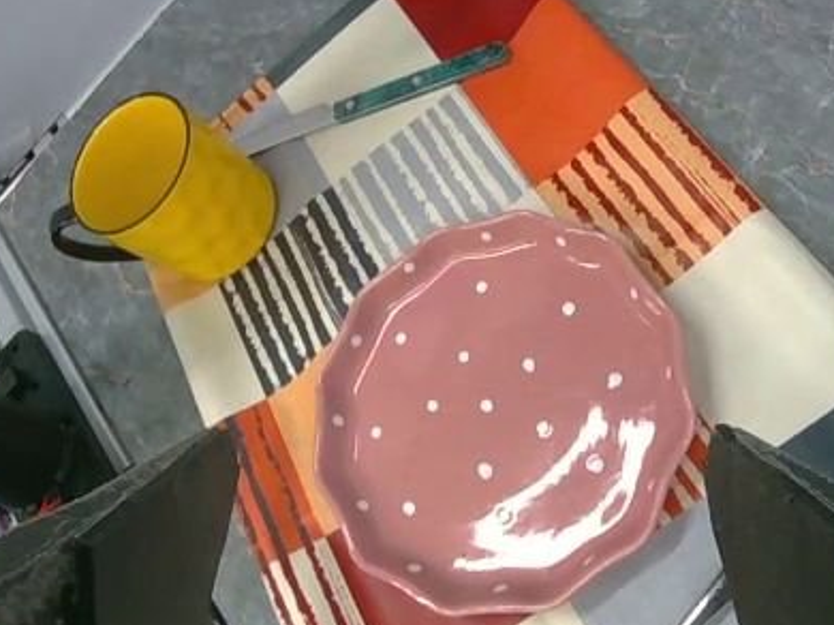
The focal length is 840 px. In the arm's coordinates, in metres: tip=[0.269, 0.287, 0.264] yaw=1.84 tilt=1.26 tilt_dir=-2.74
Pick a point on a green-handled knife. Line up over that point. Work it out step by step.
Green-handled knife: pixel (255, 138)
Where the gripper would land: (699, 570)
Offset right in the picture ≈ -0.254 m
Offset up in the picture ≈ 0.282 m
Picture right, in the arm's axes = (cos(yaw), sin(yaw)) = (cos(1.84), sin(1.84)) = (-0.266, 0.964)
Picture up, in the arm's axes = (-sin(yaw), cos(yaw)) = (-0.964, -0.266)
Move = offset right * picture right + offset up * picture up = -0.254 * (-0.266, 0.964) + 0.282 * (-0.964, -0.266) = (-0.204, -0.320) m
New position = tip + move = (0.269, 0.287) + (-0.204, -0.320) = (0.065, -0.033) m
Distance to move = sqrt((-0.204)^2 + (-0.320)^2) = 0.379 m
Already lined up (within 0.02 m)? 0.379 >= 0.02, so no
